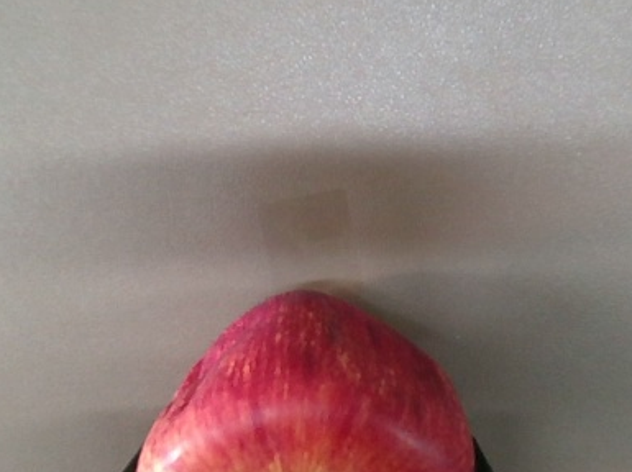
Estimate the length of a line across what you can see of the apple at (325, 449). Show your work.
Real span ≈ 6.3 cm
Edge pixels: (141, 449), (471, 449)
Span in the image = 471 − 141 = 330 px
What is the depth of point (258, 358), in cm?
11.9
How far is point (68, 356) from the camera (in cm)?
17.2
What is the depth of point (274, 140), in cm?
16.1
